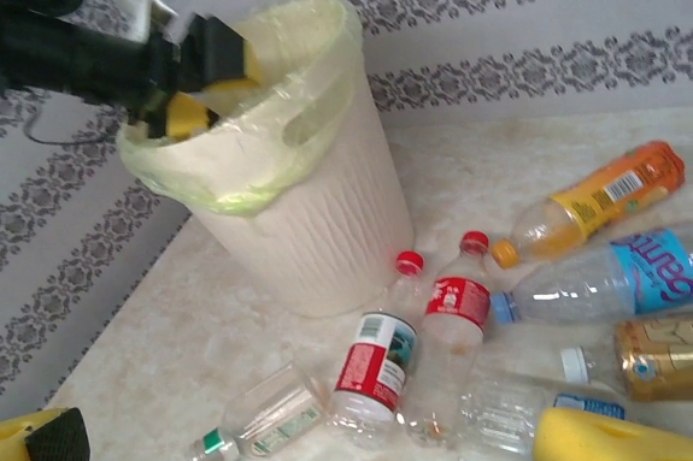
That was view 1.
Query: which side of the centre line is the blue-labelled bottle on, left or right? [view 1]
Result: Right.
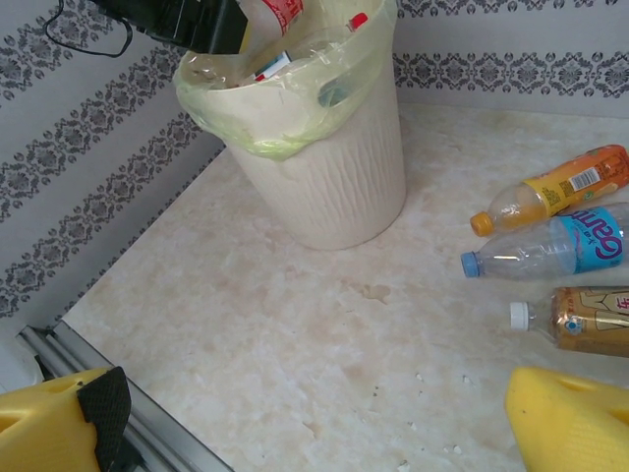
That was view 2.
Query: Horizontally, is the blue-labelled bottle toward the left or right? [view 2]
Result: Right.
